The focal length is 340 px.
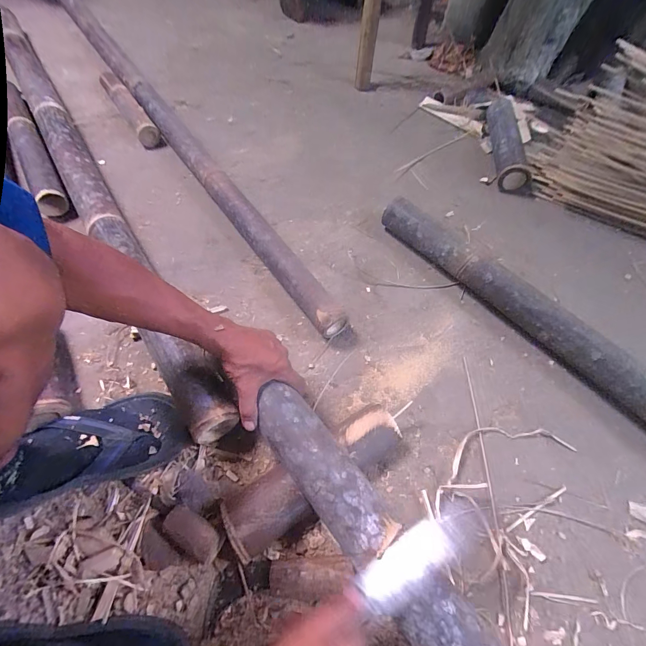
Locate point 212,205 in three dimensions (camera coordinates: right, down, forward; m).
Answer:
(-0.271, -0.287, 0.837)

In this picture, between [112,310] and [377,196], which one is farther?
[377,196]

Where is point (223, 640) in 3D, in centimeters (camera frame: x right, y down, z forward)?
(-12.3, 39.3, 42.4)

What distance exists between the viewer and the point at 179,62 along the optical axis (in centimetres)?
111.9

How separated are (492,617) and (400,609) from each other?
0.602 ft

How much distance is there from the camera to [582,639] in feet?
1.492

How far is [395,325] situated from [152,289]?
45.1 centimetres

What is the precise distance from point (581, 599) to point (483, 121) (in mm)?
1190

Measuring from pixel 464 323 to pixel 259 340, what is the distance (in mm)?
440

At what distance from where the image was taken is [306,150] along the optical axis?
1101mm

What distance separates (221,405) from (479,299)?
1.830 ft

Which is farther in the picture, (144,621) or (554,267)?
(554,267)

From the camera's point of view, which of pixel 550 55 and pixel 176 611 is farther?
pixel 550 55

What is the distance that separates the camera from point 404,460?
55.8 cm

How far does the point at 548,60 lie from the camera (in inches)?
51.90

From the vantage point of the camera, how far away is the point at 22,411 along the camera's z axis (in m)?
0.309

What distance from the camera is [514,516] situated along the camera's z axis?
0.525 metres

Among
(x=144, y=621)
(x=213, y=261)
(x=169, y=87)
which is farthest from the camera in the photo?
(x=169, y=87)

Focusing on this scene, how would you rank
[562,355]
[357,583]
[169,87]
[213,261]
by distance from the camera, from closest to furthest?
[357,583] → [562,355] → [213,261] → [169,87]

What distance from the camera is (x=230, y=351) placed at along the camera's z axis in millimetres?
467

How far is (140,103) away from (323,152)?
537 mm

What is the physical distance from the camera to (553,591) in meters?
0.480

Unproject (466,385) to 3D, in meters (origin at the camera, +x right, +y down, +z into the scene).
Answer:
(0.265, 0.116, 0.634)
